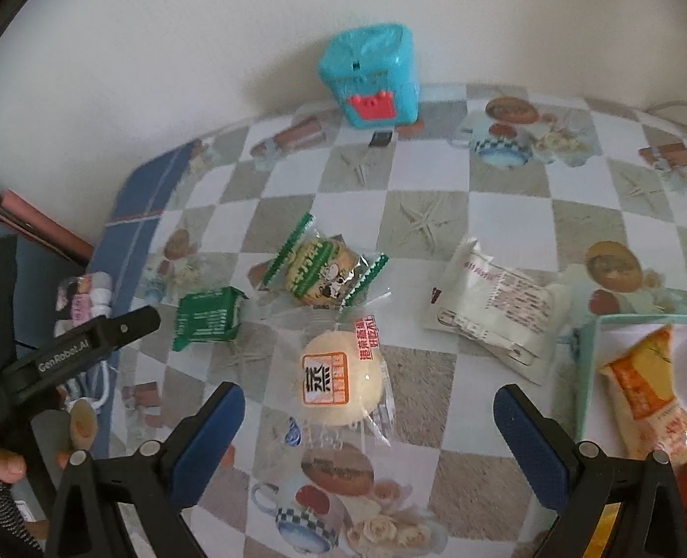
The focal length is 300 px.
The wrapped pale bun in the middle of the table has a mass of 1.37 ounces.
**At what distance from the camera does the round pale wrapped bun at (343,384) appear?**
15.0 cm

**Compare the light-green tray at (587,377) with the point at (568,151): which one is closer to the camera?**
the light-green tray at (587,377)

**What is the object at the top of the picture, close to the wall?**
It is a bright blue plastic container with a red piece on its front.

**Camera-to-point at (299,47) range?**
26.3 cm

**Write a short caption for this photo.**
Wrapped snacks lie on a checkered tablecloth in front of a robot gripper.

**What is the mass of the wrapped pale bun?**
1.37 ounces

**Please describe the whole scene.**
Several individually wrapped snacks are spread over a gray and white checkered tablecloth printed with cups and starfish. A bright blue plastic container stands near the wall at the back, and a tray holding more packets is at the right. Black gripper parts with blue pads reach in from the bottom of the view.

